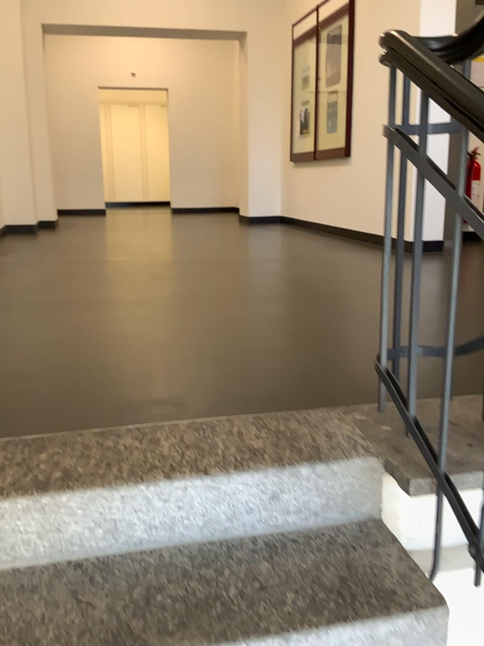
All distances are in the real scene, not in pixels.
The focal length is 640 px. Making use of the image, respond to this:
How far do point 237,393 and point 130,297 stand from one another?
1.60m

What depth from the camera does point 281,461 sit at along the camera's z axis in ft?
4.81

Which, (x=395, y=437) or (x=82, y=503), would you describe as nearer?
(x=82, y=503)

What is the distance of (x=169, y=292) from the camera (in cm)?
349

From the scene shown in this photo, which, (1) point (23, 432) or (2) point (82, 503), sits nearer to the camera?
(2) point (82, 503)

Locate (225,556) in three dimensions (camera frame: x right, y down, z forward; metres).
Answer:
(-0.04, 0.50, 1.37)

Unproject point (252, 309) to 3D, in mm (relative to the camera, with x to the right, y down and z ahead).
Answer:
(49, -63, 3051)

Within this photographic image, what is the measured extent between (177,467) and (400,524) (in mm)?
535

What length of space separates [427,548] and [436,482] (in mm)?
226

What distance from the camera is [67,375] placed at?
208 cm

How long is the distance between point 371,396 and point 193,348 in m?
0.77

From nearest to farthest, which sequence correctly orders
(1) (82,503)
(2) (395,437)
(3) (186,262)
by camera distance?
(1) (82,503) < (2) (395,437) < (3) (186,262)

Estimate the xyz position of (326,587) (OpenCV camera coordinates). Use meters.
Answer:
(0.17, 0.52, 1.27)

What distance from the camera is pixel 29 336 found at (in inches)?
102

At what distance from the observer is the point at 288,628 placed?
1167 millimetres

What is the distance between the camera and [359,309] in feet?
10.1

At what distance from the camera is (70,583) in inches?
50.4

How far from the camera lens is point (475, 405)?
5.87ft

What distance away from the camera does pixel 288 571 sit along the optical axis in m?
1.32

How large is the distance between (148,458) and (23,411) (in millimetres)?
492

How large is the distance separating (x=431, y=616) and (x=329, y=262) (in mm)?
3399

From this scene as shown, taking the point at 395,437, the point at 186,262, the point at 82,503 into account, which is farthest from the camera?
the point at 186,262
